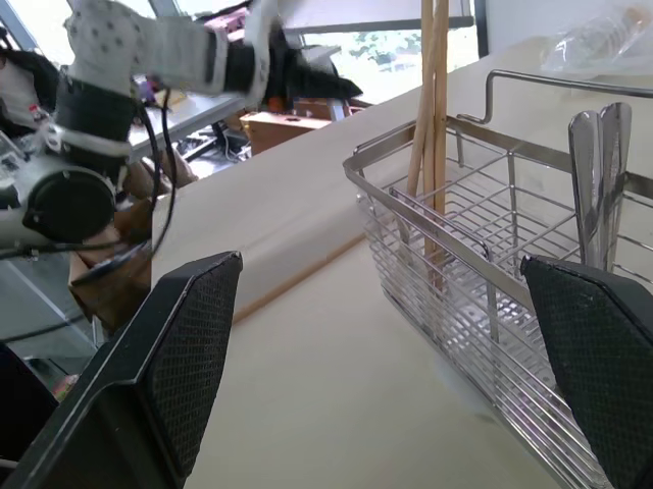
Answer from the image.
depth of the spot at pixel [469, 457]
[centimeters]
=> around 23.2 centimeters
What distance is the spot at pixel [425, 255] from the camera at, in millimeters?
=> around 231 millimeters
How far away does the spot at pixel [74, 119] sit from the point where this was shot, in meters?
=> around 0.308 meters
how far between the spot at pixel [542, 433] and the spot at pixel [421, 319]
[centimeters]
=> around 10.2 centimeters
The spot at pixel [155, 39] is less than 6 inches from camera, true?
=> nope
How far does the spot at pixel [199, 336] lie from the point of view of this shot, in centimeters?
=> around 7.5 centimeters
